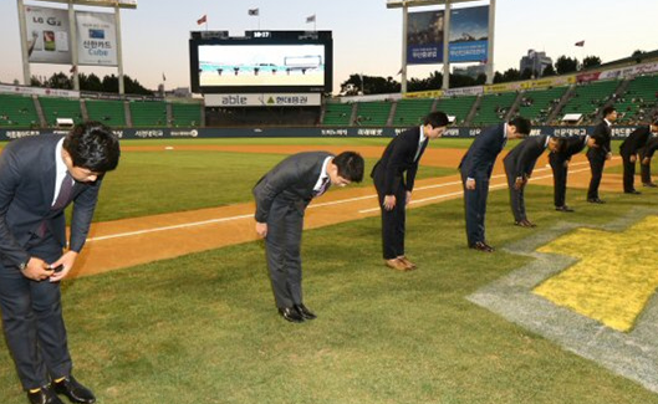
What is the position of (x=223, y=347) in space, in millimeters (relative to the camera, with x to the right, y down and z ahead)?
(-945, 1304, 4140)

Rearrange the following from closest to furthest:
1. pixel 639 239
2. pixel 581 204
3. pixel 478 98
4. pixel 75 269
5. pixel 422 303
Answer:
pixel 422 303
pixel 75 269
pixel 639 239
pixel 581 204
pixel 478 98

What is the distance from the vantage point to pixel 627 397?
3327 mm

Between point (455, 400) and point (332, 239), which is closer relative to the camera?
point (455, 400)

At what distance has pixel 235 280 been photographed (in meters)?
5.96

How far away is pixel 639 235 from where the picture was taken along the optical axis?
8.04 meters

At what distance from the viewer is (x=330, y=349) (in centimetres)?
409

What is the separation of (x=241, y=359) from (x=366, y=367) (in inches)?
41.5

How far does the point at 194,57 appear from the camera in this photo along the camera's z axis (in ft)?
195

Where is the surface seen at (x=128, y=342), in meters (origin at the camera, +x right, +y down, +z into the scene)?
(-1.83, 1.29, 4.25)

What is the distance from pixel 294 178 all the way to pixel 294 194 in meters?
0.28

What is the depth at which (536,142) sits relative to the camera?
8737 millimetres

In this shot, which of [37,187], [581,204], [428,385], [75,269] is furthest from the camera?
[581,204]

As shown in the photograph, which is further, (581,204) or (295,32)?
(295,32)

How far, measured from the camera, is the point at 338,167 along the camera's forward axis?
4088mm

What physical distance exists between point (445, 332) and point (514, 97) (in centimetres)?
5590

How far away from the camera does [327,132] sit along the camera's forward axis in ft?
187

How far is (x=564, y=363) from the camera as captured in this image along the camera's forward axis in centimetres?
379

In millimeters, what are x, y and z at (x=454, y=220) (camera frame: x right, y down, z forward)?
(2606, 387, 9515)

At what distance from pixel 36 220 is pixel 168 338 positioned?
1.80 m

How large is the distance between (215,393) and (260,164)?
18.9m

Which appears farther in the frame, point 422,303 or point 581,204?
point 581,204

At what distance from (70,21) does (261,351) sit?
65110 mm
